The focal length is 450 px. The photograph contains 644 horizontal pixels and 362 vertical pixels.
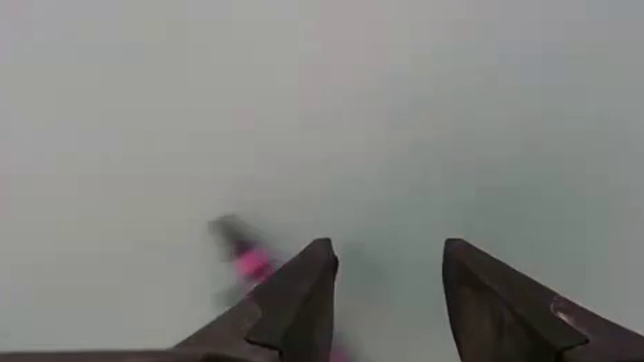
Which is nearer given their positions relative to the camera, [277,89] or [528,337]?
[528,337]

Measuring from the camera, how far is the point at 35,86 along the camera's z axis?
4.78 inches

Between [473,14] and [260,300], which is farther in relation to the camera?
[473,14]

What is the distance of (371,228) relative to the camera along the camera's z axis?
0.360 ft

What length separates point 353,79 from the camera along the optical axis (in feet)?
0.35

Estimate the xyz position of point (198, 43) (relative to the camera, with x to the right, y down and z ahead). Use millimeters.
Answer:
(-31, -34, 114)

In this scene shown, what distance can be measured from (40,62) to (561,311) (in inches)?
5.25

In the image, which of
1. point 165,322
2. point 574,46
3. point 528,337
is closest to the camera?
point 528,337

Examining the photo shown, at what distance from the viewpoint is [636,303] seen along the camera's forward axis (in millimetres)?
103

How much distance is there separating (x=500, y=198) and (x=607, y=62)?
39mm

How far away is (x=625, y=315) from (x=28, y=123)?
16.0 centimetres

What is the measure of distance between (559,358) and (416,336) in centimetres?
5.8

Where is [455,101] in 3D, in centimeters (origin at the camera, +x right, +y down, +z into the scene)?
(3.2, -1.9, 10.5)

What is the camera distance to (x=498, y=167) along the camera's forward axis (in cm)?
10.4

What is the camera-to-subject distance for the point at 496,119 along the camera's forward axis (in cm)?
10.3

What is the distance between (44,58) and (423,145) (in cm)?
10.1

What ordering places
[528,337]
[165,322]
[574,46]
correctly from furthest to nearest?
[165,322]
[574,46]
[528,337]

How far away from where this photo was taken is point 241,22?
112 mm

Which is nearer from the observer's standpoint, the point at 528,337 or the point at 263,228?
the point at 528,337

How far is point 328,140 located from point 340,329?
0.158ft

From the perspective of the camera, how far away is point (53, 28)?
12.0 centimetres

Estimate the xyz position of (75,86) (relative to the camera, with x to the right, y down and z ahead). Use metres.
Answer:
(-0.064, -0.025, 0.120)

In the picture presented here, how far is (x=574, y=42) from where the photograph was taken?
0.10m
